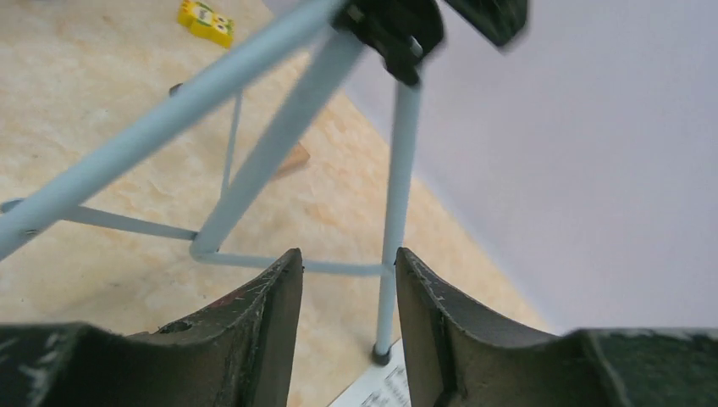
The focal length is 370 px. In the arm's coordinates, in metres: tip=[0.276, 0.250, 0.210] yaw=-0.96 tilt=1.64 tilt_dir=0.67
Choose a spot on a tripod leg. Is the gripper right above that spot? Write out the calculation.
Tripod leg: at (333, 64)
Spot straight below the gripper: (189, 391)
Gap right in the image ≈ -0.035 m (as if seen from straight overhead; perspective puts the point's pixel right of the landing spot)
Gap up in the image ≈ 0.074 m
Image right, in the arm's axes = (cos(yaw), sin(yaw)) = (cos(-0.96), sin(-0.96)) = (0.574, -0.819)
Image up, in the arm's axes = (-sin(yaw), cos(yaw)) = (0.819, 0.574)
Move = gap right · image right + gap up · image up = -0.035 · (0.574, -0.819) + 0.074 · (0.819, 0.574) = (0.041, 0.071) m
New position = tip + move = (0.276, 0.250) + (0.041, 0.071) = (0.317, 0.321) m
Distance to move = √(0.041² + 0.071²) = 0.082 m
Lined up (within 0.02 m)? 0.082 ≥ 0.02, so no
